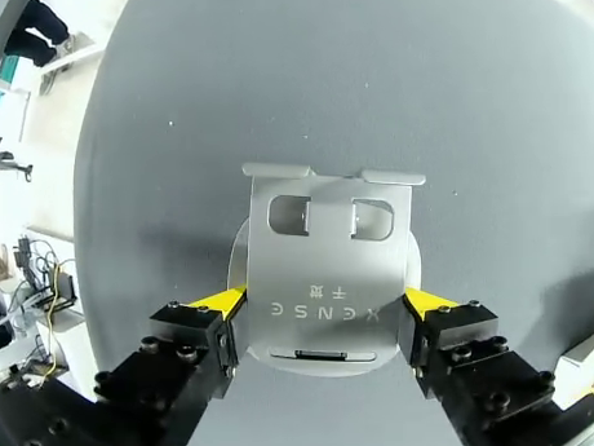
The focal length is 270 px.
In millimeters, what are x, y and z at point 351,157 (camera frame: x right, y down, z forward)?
(36, -43, 172)

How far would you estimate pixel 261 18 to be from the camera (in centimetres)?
16.5

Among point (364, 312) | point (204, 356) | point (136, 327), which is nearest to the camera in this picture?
point (204, 356)

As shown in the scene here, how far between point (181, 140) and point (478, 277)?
245 millimetres

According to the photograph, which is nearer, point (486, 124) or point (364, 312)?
point (364, 312)

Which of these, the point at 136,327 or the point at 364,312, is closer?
the point at 364,312

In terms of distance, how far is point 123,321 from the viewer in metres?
0.19

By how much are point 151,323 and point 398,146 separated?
0.562 feet

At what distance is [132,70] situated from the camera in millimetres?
172

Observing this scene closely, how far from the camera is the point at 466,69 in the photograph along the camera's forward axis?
16.1 cm

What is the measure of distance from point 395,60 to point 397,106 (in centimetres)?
3.8

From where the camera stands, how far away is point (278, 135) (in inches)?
6.82

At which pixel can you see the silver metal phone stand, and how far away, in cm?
(323, 273), 9.6 cm

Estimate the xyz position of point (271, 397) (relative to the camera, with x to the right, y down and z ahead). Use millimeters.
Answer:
(-24, 145, 192)

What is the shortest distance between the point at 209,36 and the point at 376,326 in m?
0.22

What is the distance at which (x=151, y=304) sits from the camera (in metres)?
0.19

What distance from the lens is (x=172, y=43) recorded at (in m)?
0.17

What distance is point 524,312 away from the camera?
177 millimetres
